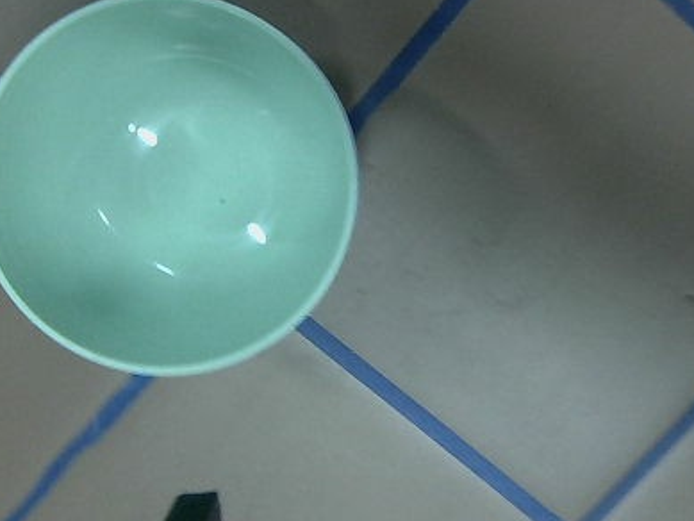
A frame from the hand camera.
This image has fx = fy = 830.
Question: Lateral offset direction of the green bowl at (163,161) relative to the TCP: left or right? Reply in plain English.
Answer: The side of the gripper that the green bowl is on is the left.

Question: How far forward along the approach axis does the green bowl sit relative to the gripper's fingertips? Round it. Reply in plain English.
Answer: In the pointing direction, the distance still to close between the jaws and the green bowl is 24 centimetres.

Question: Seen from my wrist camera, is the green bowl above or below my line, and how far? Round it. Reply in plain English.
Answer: Aligning the fingers with the green bowl, as seen in the wrist camera, takes a vertical move of 5 centimetres up.

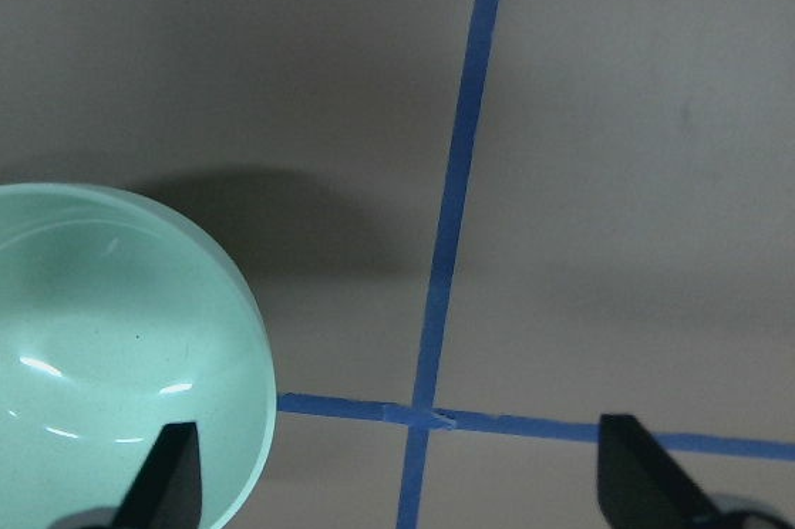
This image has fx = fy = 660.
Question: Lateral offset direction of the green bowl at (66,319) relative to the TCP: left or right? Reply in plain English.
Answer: The side of the gripper that the green bowl is on is the left.

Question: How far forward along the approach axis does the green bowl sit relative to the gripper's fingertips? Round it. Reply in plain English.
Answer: In the pointing direction, the distance still to close between the jaws and the green bowl is 12 centimetres.

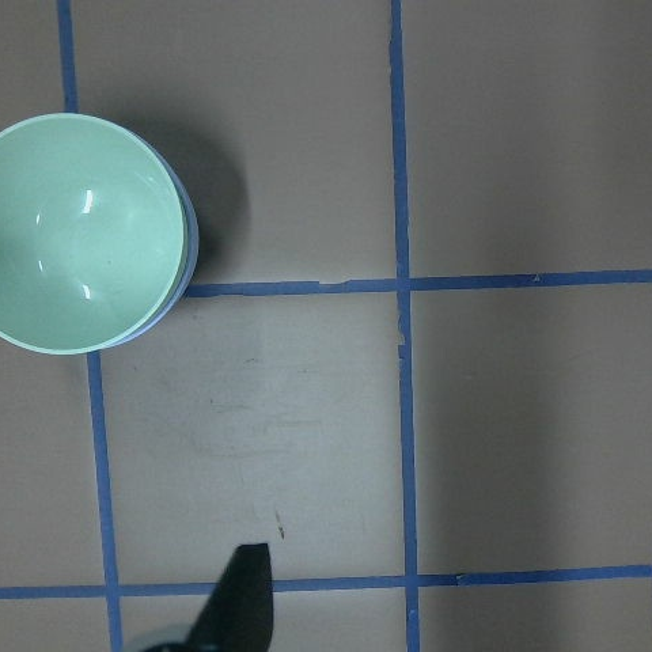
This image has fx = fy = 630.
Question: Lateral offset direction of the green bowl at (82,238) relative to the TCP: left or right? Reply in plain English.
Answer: The side of the gripper that the green bowl is on is the left.

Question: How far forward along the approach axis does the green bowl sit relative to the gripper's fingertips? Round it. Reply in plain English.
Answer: In the pointing direction, the distance still to close between the jaws and the green bowl is 32 centimetres.

